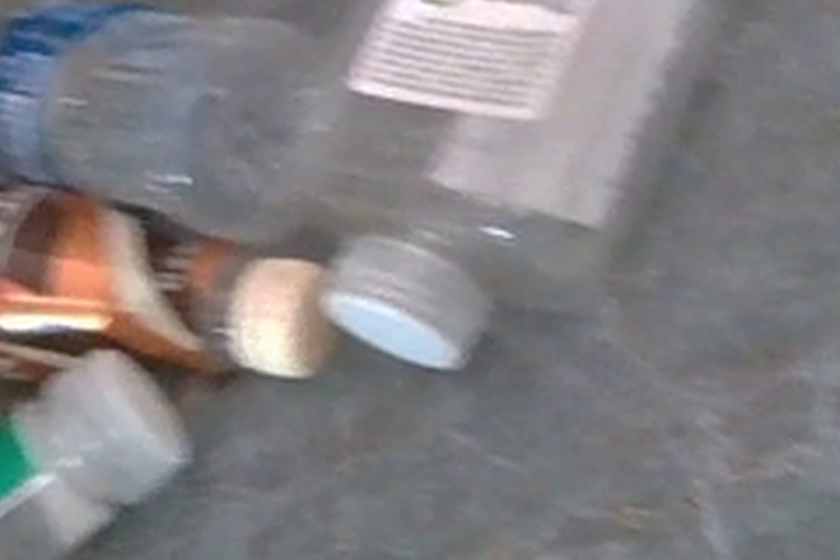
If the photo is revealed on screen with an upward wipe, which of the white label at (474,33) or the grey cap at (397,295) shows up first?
The grey cap
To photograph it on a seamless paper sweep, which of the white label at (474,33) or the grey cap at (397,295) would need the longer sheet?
The white label
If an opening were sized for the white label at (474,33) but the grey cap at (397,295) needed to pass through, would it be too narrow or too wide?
Too wide
